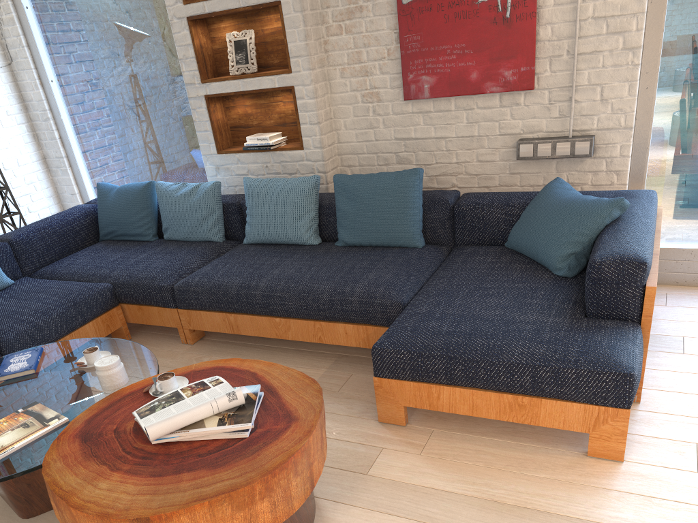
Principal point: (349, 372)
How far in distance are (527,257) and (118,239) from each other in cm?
286

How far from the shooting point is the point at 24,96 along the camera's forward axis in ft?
15.6

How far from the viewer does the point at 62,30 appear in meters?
4.42

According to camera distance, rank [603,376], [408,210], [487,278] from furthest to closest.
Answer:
[408,210], [487,278], [603,376]

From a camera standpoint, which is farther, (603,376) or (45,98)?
(45,98)

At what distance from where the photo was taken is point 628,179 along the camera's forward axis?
3246 millimetres

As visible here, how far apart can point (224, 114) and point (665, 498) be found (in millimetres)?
3559

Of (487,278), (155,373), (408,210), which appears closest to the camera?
(155,373)

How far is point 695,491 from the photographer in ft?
6.73

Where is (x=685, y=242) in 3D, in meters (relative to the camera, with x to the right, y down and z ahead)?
(1.91, -0.74, 3.37)

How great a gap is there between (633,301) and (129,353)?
211 centimetres

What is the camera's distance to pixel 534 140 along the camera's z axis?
129 inches

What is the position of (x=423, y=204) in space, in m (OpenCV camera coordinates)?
(0.42, -0.94, 3.34)

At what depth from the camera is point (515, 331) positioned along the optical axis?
2.33 metres

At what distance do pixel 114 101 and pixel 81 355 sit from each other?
2798mm

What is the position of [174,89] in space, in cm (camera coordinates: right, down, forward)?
(-126, -203, 427)

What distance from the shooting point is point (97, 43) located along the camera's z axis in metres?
4.35

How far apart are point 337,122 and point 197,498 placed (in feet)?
9.48

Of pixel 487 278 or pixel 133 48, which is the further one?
pixel 133 48

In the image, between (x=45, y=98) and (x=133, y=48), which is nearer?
(x=133, y=48)

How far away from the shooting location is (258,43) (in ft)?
12.3

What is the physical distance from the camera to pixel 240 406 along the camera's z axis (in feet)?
6.46

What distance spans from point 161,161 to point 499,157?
2.65m
